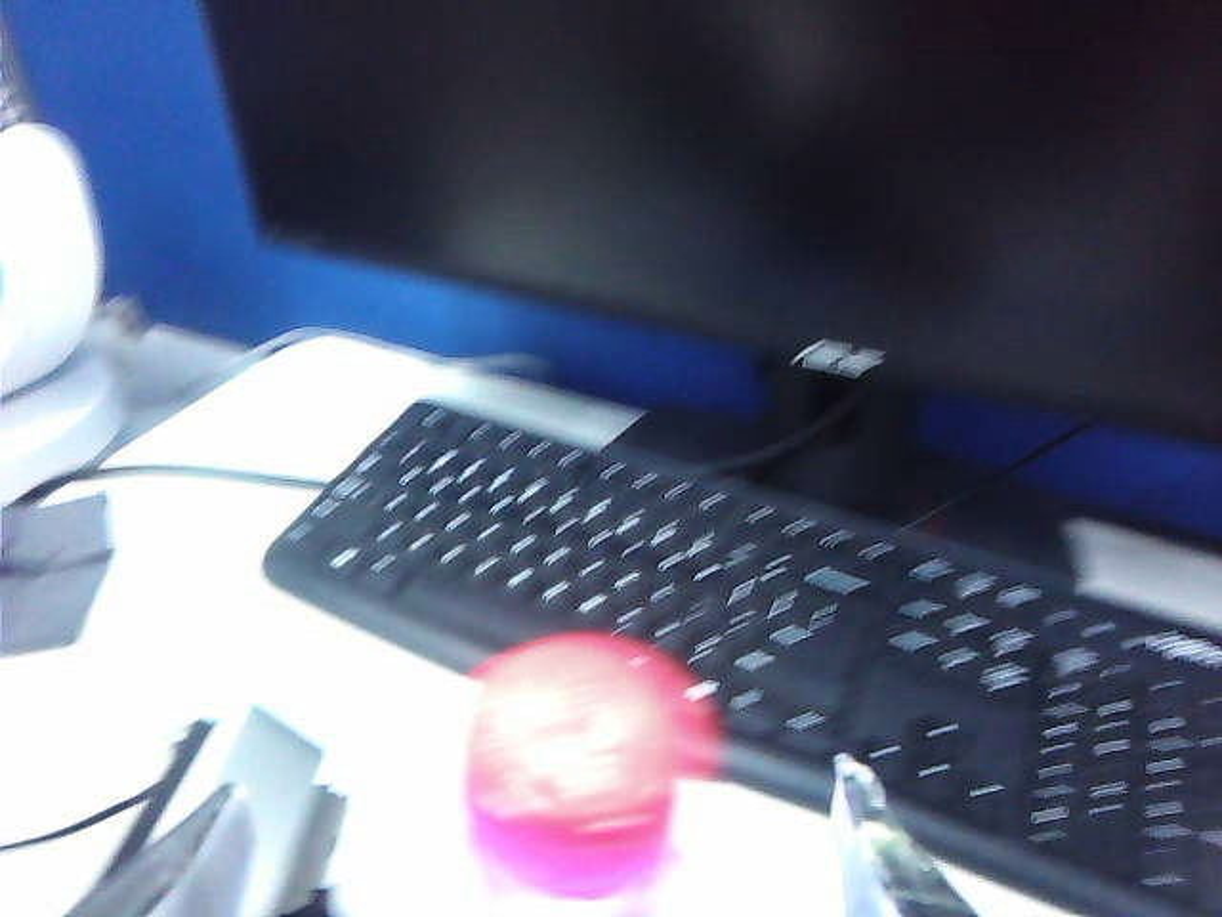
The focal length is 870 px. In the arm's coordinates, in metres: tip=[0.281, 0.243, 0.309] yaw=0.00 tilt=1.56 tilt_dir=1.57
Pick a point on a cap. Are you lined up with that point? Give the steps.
Cap: pixel (575, 765)
Spot straight below the gripper: (545, 863)
Error right in the picture ~ 0.003 m
Error up in the picture ~ 0.009 m
Picture right, in the arm's axes = (cos(yaw), sin(yaw)) = (cos(0.00), sin(0.00)) = (1.000, 0.000)
Picture up, in the arm's axes = (-sin(yaw), cos(yaw)) = (0.000, 1.000)
Move = error right * picture right + error up * picture up = 0.003 * (1.000, 0.000) + 0.009 * (0.000, 1.000) = (0.003, 0.009) m
New position = tip + move = (0.281, 0.243) + (0.003, 0.009) = (0.284, 0.252) m
Length of the move = sqrt(0.003**2 + 0.009**2) = 0.009 m
Lined up (within 0.02 m)? 0.009 < 0.02, so yes
